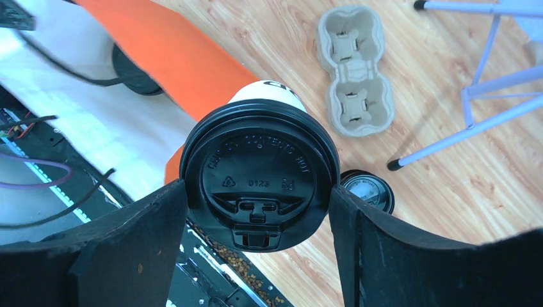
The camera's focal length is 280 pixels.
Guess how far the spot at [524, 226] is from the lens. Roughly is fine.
Looks like 21 in.
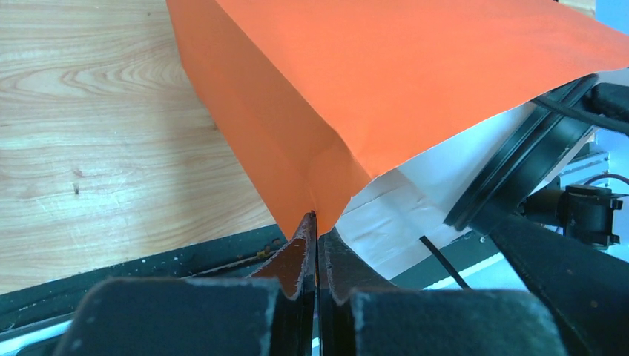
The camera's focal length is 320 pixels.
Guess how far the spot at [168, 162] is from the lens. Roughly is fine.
Looks like 12 in.
